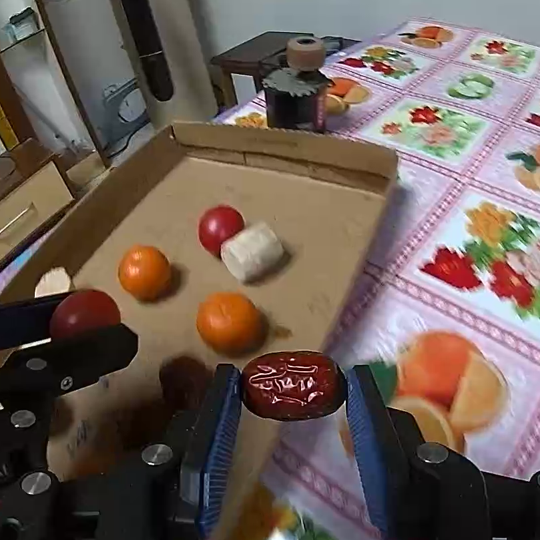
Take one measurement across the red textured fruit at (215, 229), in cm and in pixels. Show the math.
Real size ≈ 3.1 cm
Opposite edges: (202, 245), (234, 208)
Size in pixels = √((234 − 202)² + (245 − 208)²) = 49 px
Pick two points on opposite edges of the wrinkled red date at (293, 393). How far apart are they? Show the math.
Real size ≈ 2.0 cm
Opposite edges: (293, 352), (293, 420)
Size in pixels = 420 − 352 = 68 px
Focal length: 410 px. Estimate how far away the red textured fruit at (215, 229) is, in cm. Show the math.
Depth = focal length × real size / size in pixels = 410 × 3.1 / 49 = 25.9 cm
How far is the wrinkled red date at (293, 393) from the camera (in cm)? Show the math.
Depth = focal length × real size / size in pixels = 410 × 2.0 / 68 = 12.1 cm
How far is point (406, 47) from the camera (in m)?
0.508
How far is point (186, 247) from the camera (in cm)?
28.2
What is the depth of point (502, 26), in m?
0.999
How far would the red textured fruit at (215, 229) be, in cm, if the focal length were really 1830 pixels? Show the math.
Depth = focal length × real size / size in pixels = 1830 × 3.1 / 49 = 115.8 cm
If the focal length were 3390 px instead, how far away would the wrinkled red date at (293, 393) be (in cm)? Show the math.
Depth = focal length × real size / size in pixels = 3390 × 2.0 / 68 = 99.7 cm
